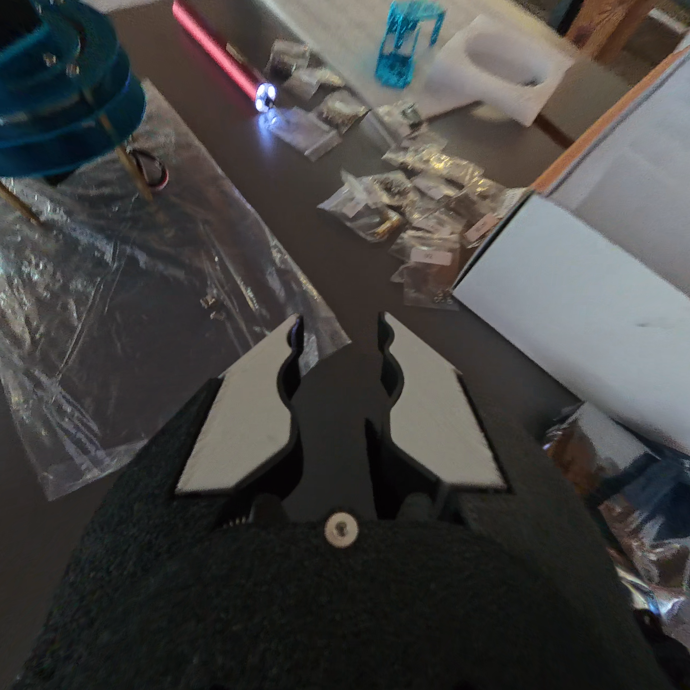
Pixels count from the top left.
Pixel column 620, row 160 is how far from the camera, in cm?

around 18.1cm

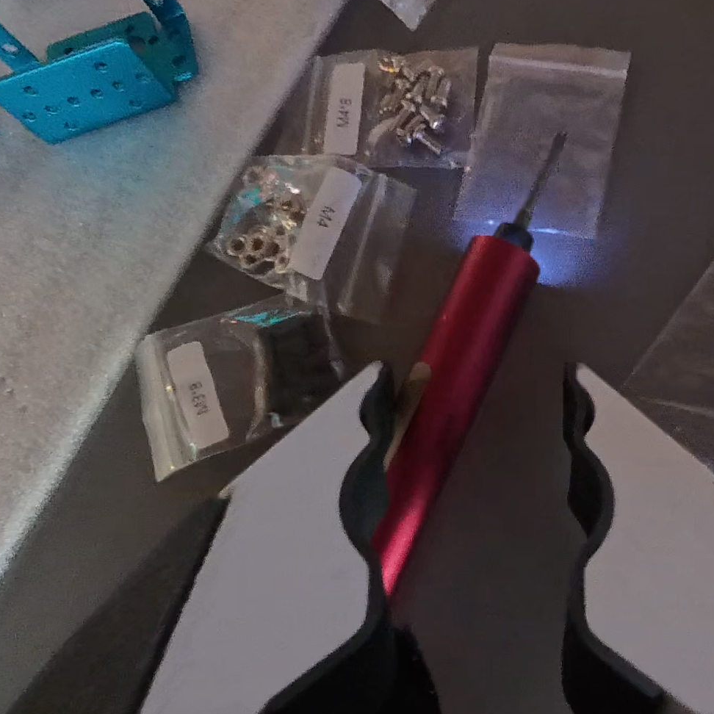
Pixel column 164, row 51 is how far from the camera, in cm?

around 21.6cm

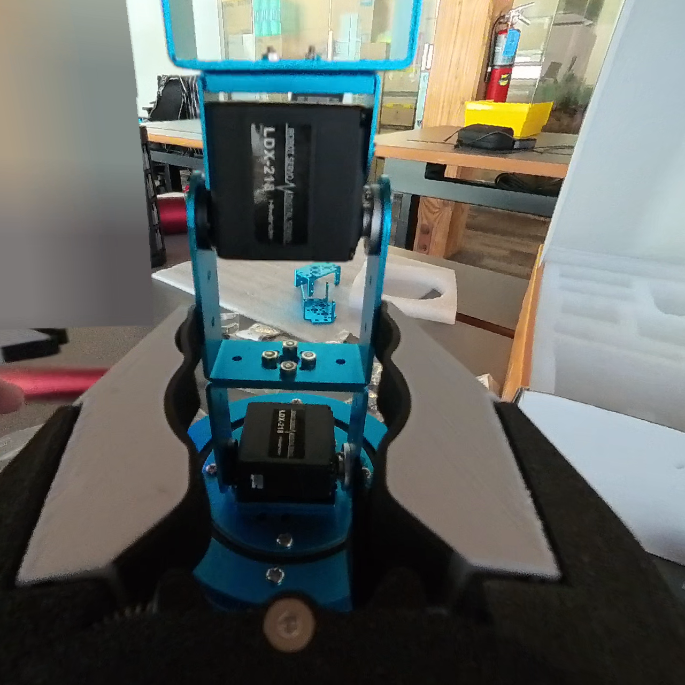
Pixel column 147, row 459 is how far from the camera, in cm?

around 7.4cm

